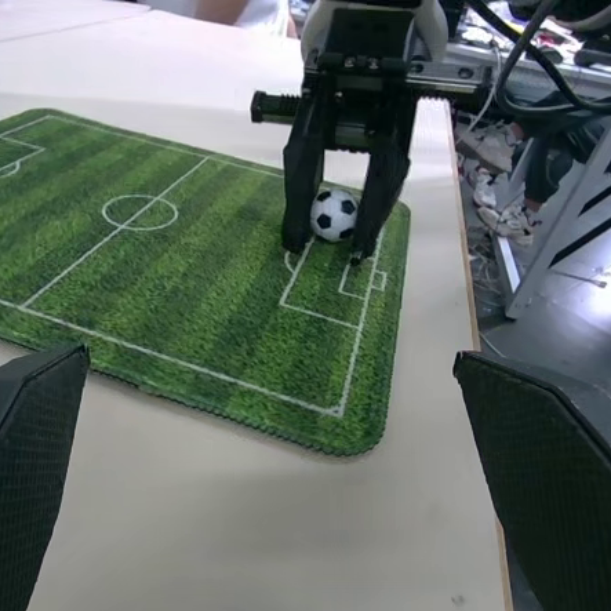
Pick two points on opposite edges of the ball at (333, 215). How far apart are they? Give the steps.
True span ≈ 2.5 cm
Edges: (333, 188), (333, 242)
Apparent span = 242 - 188 = 54 px
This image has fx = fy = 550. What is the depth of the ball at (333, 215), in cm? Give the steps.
Distance from the camera = focal length × true span / apparent span = 550 × 2.5 / 54 = 25.5 cm
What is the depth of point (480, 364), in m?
0.094
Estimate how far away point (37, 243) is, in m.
0.218
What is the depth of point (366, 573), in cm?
13.0
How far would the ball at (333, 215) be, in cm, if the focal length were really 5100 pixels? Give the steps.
Distance from the camera = focal length × true span / apparent span = 5100 × 2.5 / 54 = 236.1 cm
